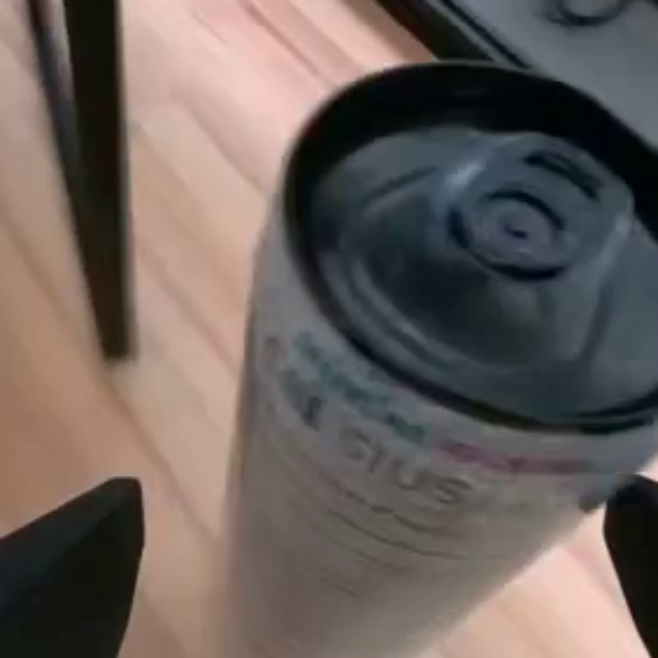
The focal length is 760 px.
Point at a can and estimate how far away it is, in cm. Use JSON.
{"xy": [501, 287], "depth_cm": 8.8}
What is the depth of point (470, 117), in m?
0.102
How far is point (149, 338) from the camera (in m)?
0.256
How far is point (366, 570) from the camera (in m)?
0.113
